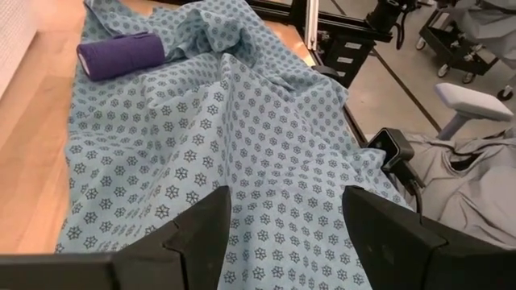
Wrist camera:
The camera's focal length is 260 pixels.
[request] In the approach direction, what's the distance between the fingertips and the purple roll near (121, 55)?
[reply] Close to 0.269 meters.
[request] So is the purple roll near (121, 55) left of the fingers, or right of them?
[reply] I'm going with left.
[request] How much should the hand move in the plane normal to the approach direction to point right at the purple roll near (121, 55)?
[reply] It's 0.196 meters left and 0.053 meters up.
